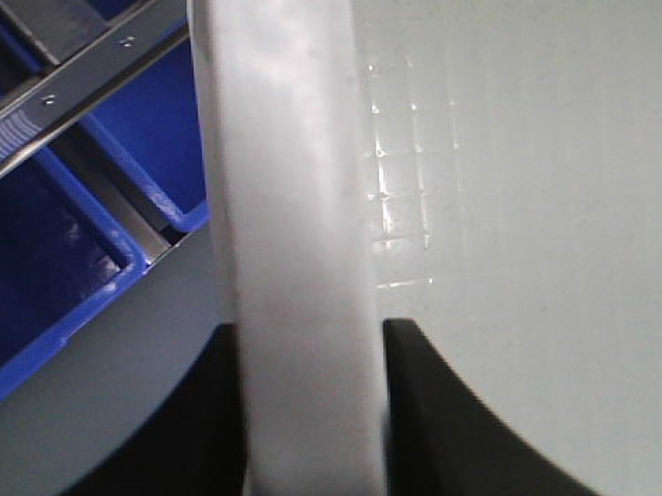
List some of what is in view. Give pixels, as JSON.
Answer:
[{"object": "metal roller rack", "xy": [43, 105]}]

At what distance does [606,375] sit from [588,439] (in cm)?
2.8

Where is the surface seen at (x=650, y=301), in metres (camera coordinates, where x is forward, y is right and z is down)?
(0.317, 0.142, 0.024)

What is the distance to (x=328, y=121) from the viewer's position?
8.7 centimetres

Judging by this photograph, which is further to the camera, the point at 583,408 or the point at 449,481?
the point at 583,408

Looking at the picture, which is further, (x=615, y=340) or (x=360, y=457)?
(x=615, y=340)

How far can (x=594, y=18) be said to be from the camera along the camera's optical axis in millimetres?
304

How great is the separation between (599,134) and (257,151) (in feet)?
0.85

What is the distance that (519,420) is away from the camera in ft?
0.98

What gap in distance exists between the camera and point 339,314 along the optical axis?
0.09 metres

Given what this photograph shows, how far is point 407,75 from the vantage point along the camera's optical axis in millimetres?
290

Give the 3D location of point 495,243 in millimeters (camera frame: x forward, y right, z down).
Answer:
(300, 71, -2)

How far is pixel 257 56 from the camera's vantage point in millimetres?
86

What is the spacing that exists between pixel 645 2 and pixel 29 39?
30.7 cm

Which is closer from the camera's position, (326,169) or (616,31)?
(326,169)

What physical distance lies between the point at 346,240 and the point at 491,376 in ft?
0.74

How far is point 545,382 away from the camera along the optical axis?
11.90 inches

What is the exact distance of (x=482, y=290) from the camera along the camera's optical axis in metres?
0.30
